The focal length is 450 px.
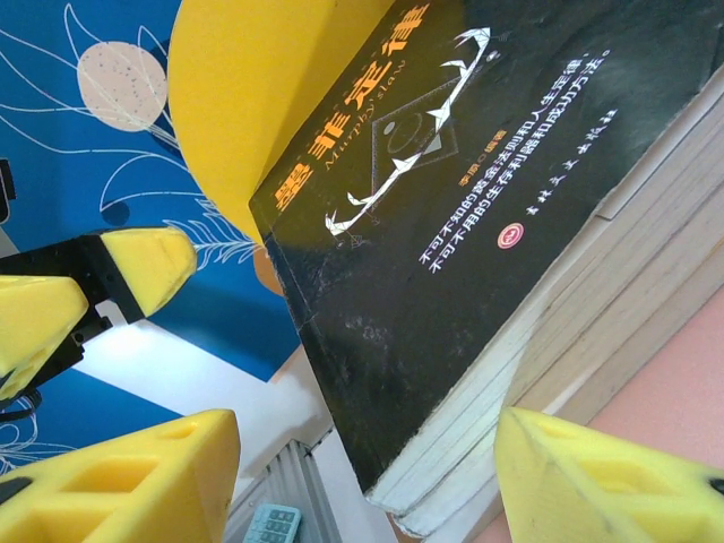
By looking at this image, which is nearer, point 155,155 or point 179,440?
point 179,440

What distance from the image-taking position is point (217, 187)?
10.02 inches

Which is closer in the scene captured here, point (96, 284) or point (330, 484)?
point (96, 284)

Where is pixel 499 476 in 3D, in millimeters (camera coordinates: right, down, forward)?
(29, 42, 91)

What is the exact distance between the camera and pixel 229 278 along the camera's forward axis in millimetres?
685

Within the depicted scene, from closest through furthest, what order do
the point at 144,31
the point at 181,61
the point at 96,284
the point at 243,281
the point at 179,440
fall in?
the point at 179,440 → the point at 181,61 → the point at 96,284 → the point at 144,31 → the point at 243,281

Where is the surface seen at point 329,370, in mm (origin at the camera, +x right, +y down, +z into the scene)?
(-9, 30, 134)

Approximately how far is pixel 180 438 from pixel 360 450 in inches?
1.88

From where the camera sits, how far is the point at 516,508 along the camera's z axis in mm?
81

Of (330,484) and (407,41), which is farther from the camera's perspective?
(330,484)

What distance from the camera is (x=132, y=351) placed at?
26.82 inches

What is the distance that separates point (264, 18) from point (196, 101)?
5.5 cm

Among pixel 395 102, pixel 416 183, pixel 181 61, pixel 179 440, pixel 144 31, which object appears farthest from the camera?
pixel 144 31

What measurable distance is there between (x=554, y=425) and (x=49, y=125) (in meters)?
0.645

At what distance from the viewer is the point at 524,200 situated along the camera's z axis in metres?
0.114

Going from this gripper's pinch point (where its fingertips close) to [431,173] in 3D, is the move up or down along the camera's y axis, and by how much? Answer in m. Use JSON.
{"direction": "up", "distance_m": 0.066}

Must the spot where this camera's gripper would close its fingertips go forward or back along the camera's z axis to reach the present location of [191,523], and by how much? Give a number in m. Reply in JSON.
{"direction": "back", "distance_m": 0.023}

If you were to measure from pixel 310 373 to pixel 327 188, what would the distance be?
654 mm

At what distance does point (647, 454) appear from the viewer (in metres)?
0.071

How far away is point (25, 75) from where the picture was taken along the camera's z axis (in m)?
0.506

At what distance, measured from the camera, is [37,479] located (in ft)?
0.208

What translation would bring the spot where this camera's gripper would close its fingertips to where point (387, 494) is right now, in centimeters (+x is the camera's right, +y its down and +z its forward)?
(0.5, 1.9, 1.0)

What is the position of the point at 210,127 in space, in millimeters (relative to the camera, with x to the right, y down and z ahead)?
(-81, -78, 241)

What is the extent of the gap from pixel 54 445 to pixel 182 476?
0.822 metres

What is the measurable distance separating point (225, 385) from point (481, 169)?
0.716 metres

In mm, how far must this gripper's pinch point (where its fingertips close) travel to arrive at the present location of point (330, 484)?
698

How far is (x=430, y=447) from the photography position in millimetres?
103
